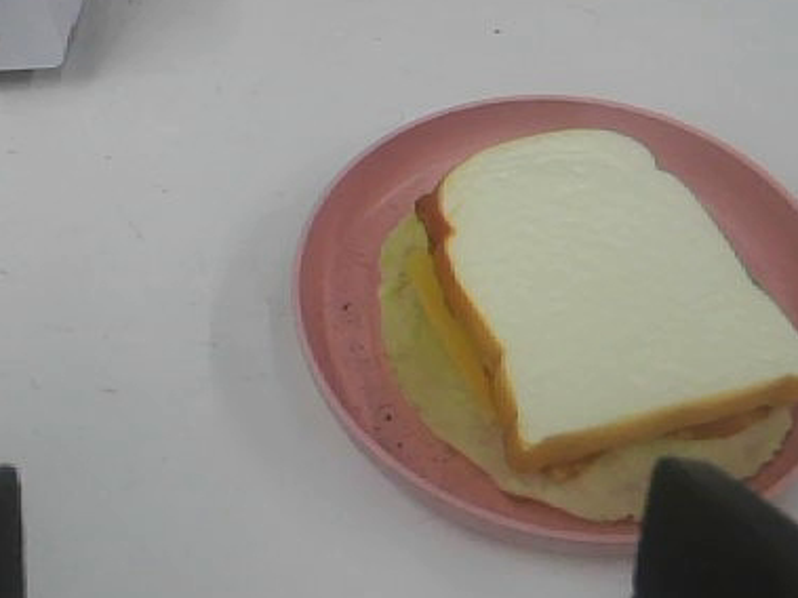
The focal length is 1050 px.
Quick sanity check: is the pink plate located at (352,251) closer than 800 millimetres to the end effector tips? Answer yes or no. Yes.
How much left-right adjustment before the fingers are lined up with the sandwich located at (615,295)? (Unit: millimeters) I'd say 106 millimetres right.
camera to the sandwich located at (615,295) distance pls
(Unit: millimeters) The camera is 374 millimetres from the sandwich located at (615,295).
